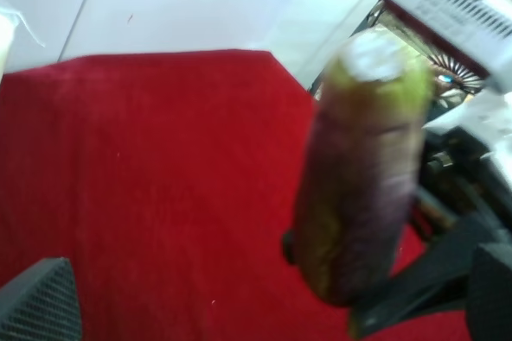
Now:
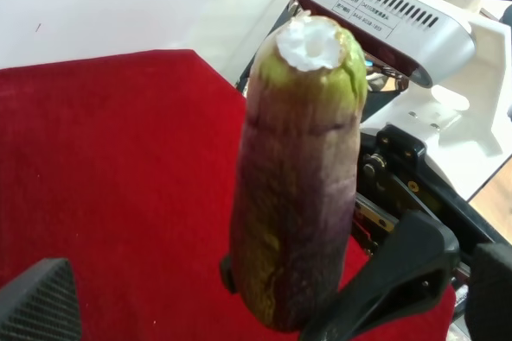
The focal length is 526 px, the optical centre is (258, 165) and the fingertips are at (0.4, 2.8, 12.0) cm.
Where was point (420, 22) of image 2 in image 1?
[497, 32]
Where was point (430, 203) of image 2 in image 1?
[493, 205]
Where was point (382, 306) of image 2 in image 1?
[435, 296]
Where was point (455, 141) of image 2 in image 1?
out of view
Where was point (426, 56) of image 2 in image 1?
[500, 64]
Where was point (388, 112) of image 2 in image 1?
[460, 114]
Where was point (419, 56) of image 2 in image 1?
[493, 64]
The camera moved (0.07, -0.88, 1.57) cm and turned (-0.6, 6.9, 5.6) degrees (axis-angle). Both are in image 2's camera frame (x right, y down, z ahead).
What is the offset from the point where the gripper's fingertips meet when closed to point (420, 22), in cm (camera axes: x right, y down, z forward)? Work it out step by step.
Same point in image 1: (497, 32)
Lens distortion: small
With the camera's turn undone = (497, 32) rotated by (0.6, -6.9, -5.6) degrees = (411, 13)
Disparity in x = 411 - 420 = -9 px, too small to triangulate
Depth by eye: about 21.5 cm
Right of the camera = (x - centre x) * depth / focal length = (420 - 258) * 21.5 / 526 = 6.6 cm
Down from the camera = (y - centre y) * depth / focal length = (22 - 165) * 21.5 / 526 = -5.8 cm
From the fingertips = (right, down, depth) - fingertips = (6.6, -5.8, 21.5) - (0.4, 2.8, 12.0) = (6.2, -8.6, 9.5) cm
Between the fingers? no
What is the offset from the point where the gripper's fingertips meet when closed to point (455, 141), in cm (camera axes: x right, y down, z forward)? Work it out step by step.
Same point in image 1: out of view, so can't triangulate
Depth by eye: about 24.4 cm
Right of the camera = (x - centre x) * depth / focal length = (455 - 258) * 24.4 / 526 = 9.1 cm
Down from the camera = (y - centre y) * depth / focal length = (141 - 165) * 24.4 / 526 = -1.1 cm
From the fingertips = (right, down, depth) - fingertips = (9.1, -1.1, 24.4) - (0.4, 2.8, 12.0) = (8.7, -3.9, 12.4) cm
Between the fingers? no
